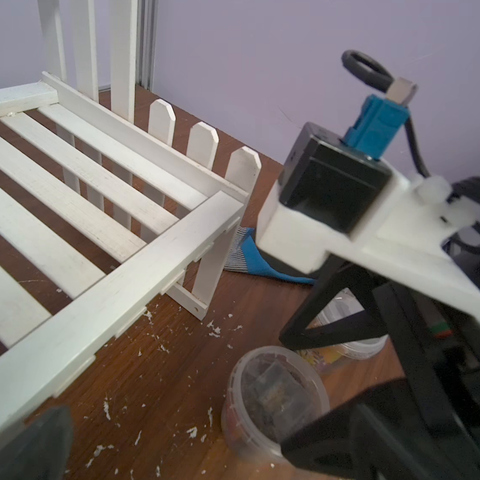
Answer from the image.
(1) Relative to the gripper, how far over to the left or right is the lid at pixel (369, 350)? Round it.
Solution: Approximately 14 cm to the right.
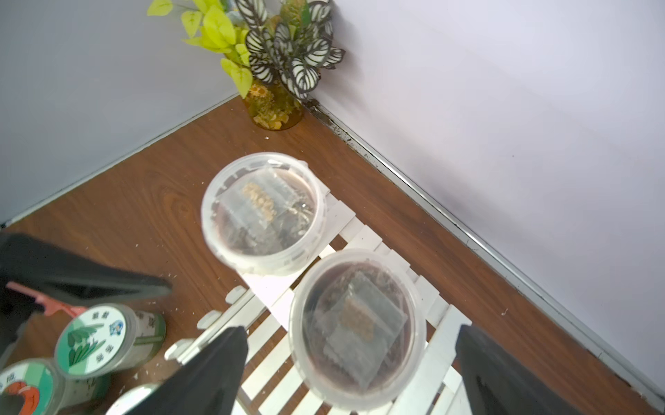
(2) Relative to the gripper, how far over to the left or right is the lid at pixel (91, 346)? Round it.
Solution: Approximately 34 cm to the left.
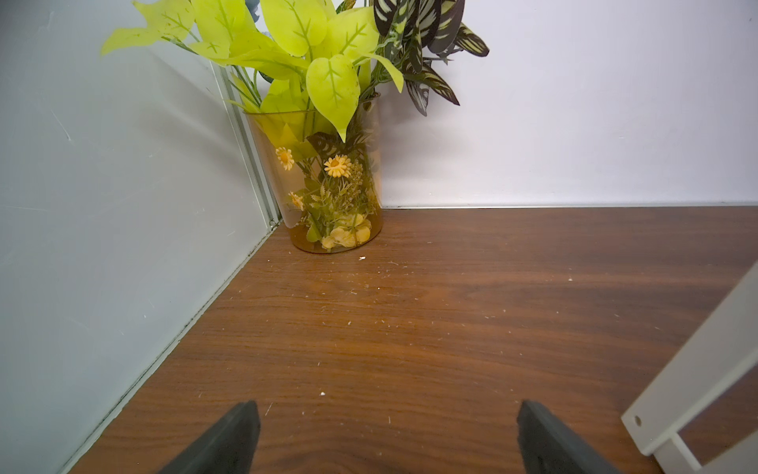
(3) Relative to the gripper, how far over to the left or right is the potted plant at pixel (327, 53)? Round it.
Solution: Approximately 5 cm to the left.
